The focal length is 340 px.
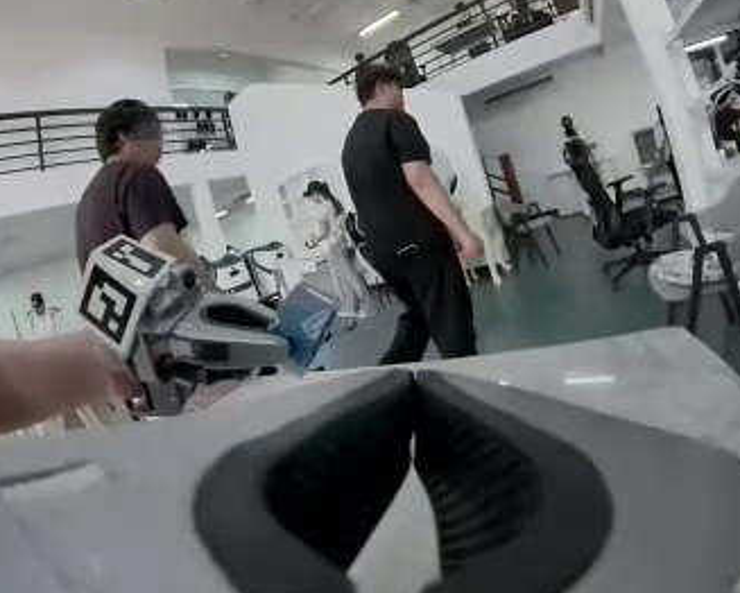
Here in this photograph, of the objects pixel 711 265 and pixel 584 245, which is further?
pixel 584 245

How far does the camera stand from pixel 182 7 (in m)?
4.714

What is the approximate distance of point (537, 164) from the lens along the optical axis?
15.475 ft

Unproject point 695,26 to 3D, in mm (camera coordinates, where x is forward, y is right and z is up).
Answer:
(956, 1778, 1345)

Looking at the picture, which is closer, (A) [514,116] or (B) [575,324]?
(B) [575,324]

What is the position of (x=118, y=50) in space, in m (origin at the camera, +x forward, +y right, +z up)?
(4.151, -4.452, 3.765)

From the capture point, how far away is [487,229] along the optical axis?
3.379 m

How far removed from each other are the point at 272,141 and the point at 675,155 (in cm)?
516.5

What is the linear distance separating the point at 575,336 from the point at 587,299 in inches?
20.93

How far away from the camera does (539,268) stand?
3.358 metres

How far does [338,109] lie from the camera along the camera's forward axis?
4.090m

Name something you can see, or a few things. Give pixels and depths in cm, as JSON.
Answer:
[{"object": "tape", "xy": [302, 324], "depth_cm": 32.7}]

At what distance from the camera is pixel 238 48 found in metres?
5.733

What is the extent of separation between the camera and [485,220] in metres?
3.375

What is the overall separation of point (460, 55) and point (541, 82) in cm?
143.3

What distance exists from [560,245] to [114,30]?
25.596 ft

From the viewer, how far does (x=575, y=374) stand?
592 mm

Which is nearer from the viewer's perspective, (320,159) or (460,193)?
(460,193)
